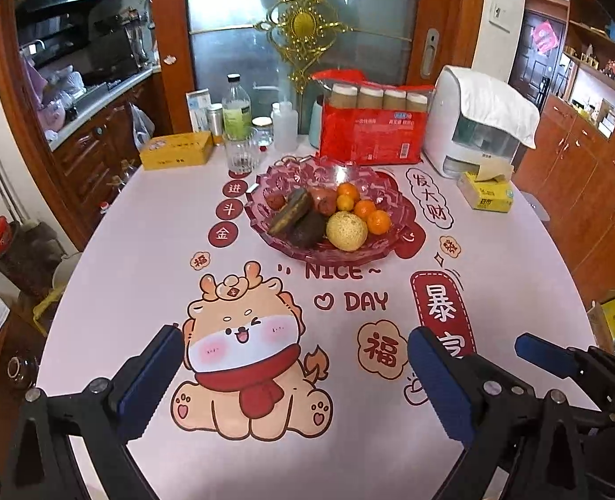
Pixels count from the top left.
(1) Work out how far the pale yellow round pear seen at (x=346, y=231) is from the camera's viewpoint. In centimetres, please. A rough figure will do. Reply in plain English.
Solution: Measured from the camera, the pale yellow round pear seen at (x=346, y=231) is 42 centimetres away.
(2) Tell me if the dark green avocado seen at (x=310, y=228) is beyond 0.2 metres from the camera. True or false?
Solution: true
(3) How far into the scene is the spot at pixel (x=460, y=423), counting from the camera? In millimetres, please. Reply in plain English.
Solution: From the lens, the spot at pixel (x=460, y=423) is about 63 millimetres away.
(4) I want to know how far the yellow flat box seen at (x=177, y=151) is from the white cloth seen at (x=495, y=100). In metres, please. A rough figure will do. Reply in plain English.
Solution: distance from the yellow flat box seen at (x=177, y=151) to the white cloth seen at (x=495, y=100) is roughly 0.79 metres
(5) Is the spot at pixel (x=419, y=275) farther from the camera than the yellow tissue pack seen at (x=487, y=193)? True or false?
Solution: false
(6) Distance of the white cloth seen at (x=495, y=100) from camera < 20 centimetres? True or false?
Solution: false
